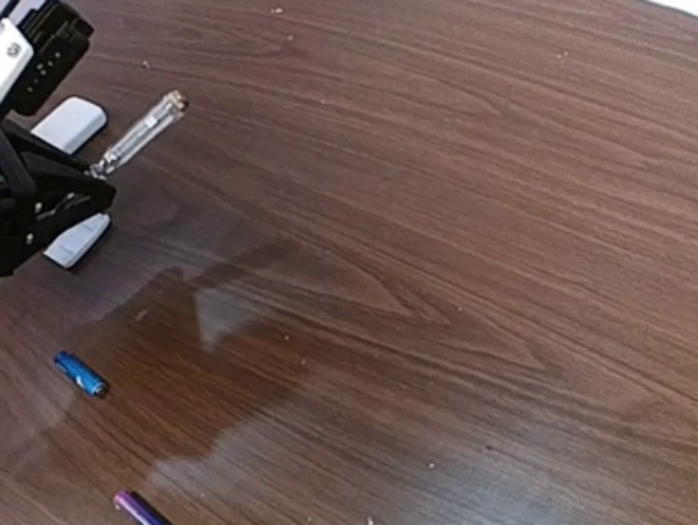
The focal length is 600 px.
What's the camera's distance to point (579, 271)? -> 13.7 in
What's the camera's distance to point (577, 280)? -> 13.6 in
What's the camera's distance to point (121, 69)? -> 20.9 in
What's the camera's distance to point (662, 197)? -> 14.7 in
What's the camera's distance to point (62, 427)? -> 12.6 in
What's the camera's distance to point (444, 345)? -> 13.0 in
